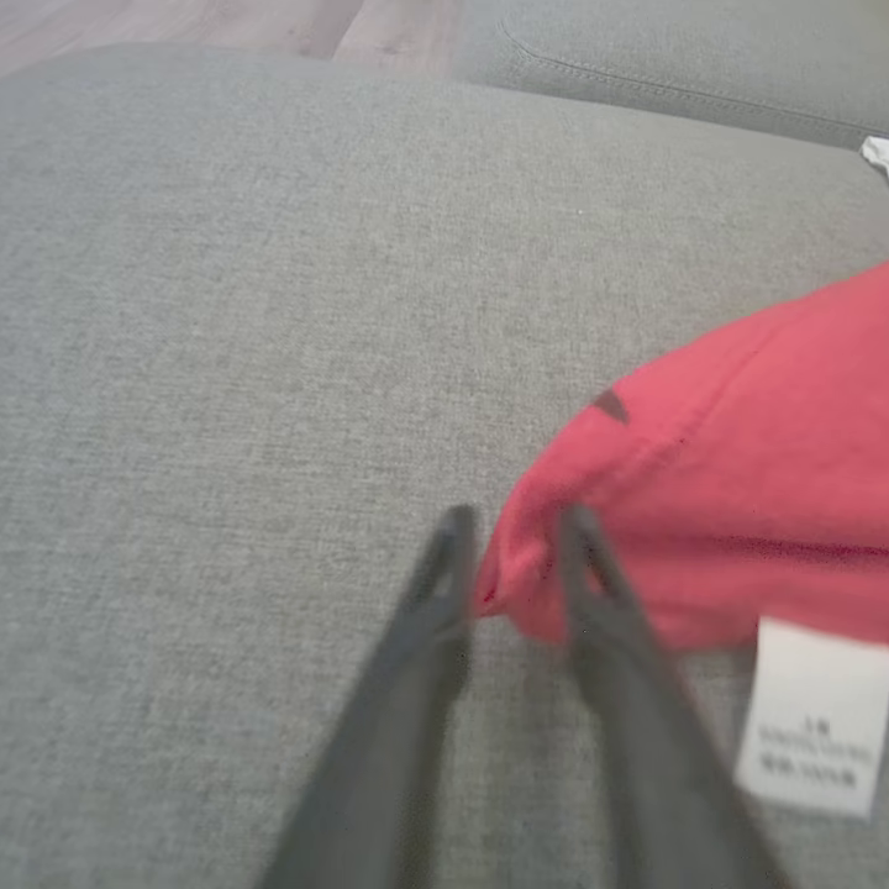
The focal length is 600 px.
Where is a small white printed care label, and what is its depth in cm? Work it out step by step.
Location: (824, 674)
Edge pixels: (801, 807), (830, 636)
Span in the image = sqrt((830 - 801)**2 + (807 - 636)**2) = 173 px
Physical span ~ 3.2 cm
Distance from the camera = focal length * physical span / span in the image = 600 * 3.2 / 173 = 11.1 cm
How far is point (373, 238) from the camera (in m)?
0.185
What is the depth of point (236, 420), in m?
0.137
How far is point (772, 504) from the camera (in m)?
0.113
